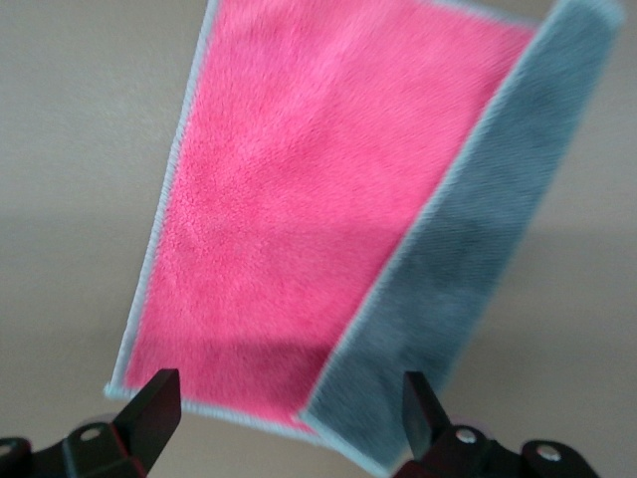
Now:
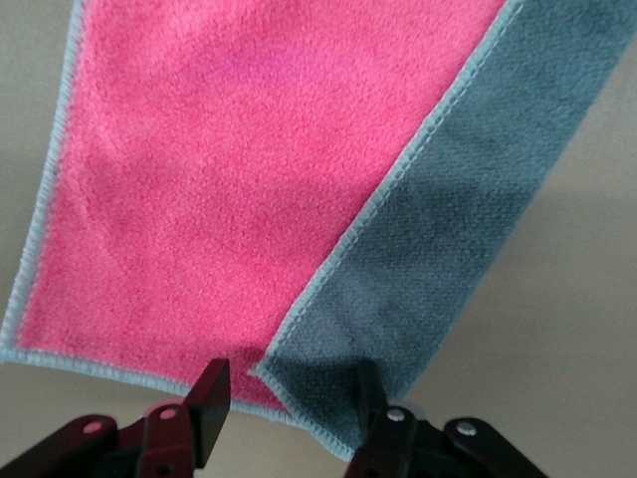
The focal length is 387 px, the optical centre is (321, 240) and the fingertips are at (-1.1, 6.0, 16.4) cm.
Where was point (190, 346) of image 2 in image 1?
[250, 383]
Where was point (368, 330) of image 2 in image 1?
[394, 369]
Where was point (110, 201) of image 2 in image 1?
[193, 275]
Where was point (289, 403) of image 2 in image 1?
[329, 435]
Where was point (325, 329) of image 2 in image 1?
[360, 372]
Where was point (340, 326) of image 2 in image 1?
[371, 368]
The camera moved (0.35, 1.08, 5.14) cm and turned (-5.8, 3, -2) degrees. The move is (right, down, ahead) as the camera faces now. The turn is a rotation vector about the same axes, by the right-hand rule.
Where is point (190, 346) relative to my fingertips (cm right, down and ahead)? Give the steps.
Same point in image 1: (250, 383)
Lens distortion: small
Corrected for the turn = (250, 383) rotated by (5.8, -3, 2) degrees = (227, 338)
Shift in x = 227 - 190 = 37 px
Pixels from centre = 227 - 321 = -94 px
Depth = (focal length * move right - pixels from centre * move ahead) / shift = (387 * 0.35 - (-94) * 5.14) / 37 = (135.45 - (-483.16)) / 37 = 618.61 / 37 = 16.7 cm
Right of the camera = (x - centre x) * depth / focal length = (190 - 321) * 16.7 / 387 = -5.7 cm
Down from the camera = (y - centre y) * depth / focal length = (346 - 240) * 16.7 / 387 = 4.6 cm
From the fingertips = (right, down, depth) - fingertips = (-5.7, 4.6, 16.7) - (-1.1, 6.0, 16.4) = (-4.6, -1.4, 0.3) cm
Would the fingertips close on that exact spot? maybe
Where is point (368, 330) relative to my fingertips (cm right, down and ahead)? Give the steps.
Same point in image 1: (394, 369)
Lens distortion: small
Corrected for the turn = (394, 369) rotated by (5.8, -3, 2) degrees = (368, 328)
Shift in y = 328 - 330 = -2 px, too small to triangulate
Depth by eye ~ 15.9 cm
Right of the camera = (x - centre x) * depth / focal length = (368 - 321) * 15.9 / 387 = 1.9 cm
Down from the camera = (y - centre y) * depth / focal length = (330 - 240) * 15.9 / 387 = 3.7 cm
From the fingertips = (right, down, depth) - fingertips = (1.9, 3.7, 15.9) - (-1.1, 6.0, 16.4) = (3.0, -2.3, -0.5) cm
Would the fingertips close on that exact spot? no
